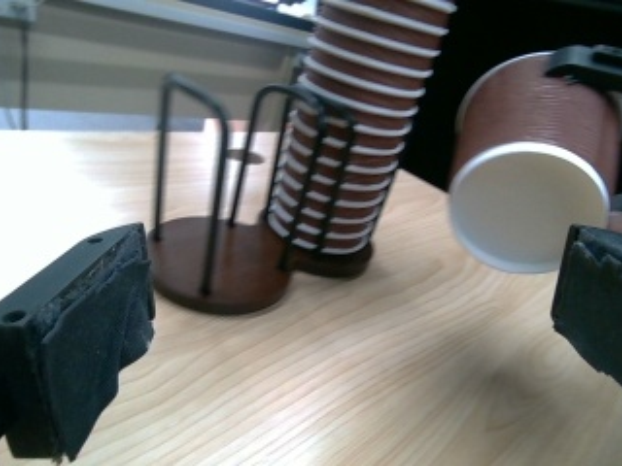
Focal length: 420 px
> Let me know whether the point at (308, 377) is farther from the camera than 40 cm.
no
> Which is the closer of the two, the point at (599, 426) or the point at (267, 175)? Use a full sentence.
The point at (599, 426) and the point at (267, 175) differ in depth, and the closer of them is the point at (599, 426).
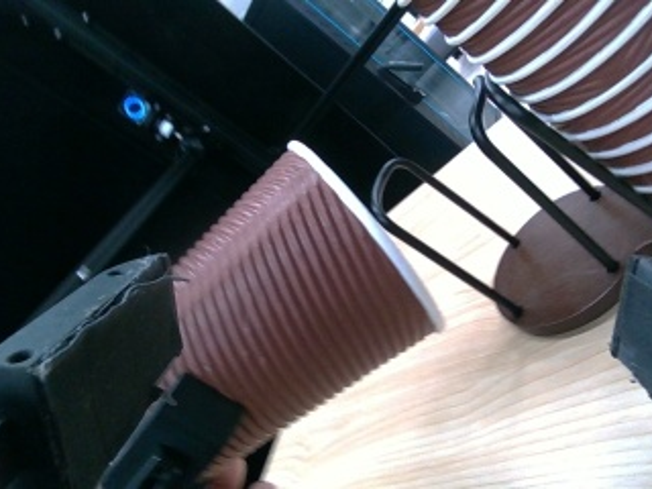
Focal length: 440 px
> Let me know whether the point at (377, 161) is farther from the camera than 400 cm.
no
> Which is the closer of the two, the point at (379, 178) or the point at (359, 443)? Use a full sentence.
The point at (379, 178) and the point at (359, 443) differ in depth, and the closer of them is the point at (379, 178).
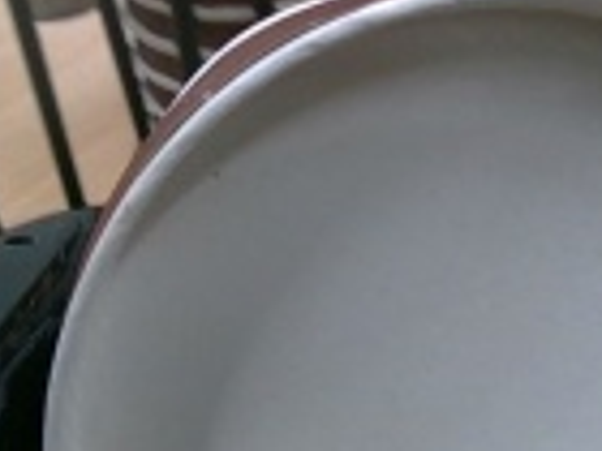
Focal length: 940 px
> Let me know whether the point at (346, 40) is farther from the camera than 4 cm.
yes
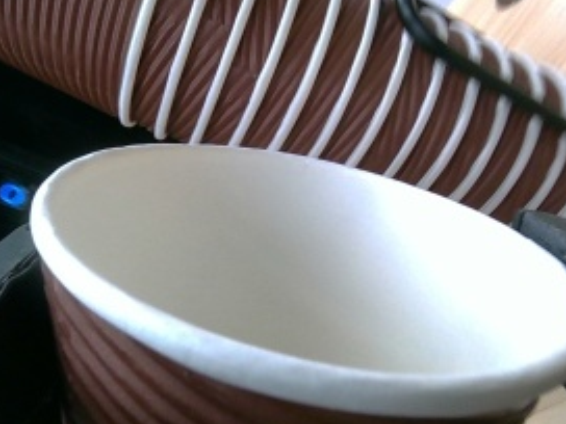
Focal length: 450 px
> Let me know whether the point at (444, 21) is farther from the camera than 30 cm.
no
